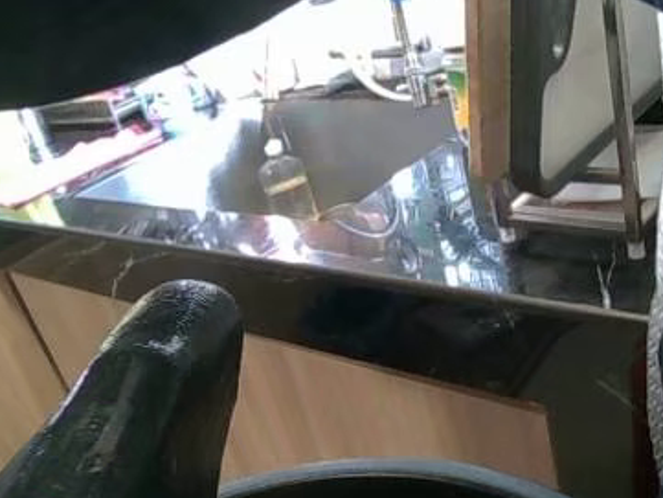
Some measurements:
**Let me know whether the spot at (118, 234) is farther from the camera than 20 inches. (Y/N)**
Y

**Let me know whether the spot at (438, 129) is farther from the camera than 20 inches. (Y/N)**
Y

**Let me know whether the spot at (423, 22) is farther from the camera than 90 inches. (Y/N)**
N

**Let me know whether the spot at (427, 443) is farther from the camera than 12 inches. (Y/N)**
Y

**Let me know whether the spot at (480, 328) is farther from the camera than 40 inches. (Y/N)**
N

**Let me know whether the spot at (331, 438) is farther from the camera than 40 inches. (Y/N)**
N

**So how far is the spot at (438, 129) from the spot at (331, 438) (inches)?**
16.6

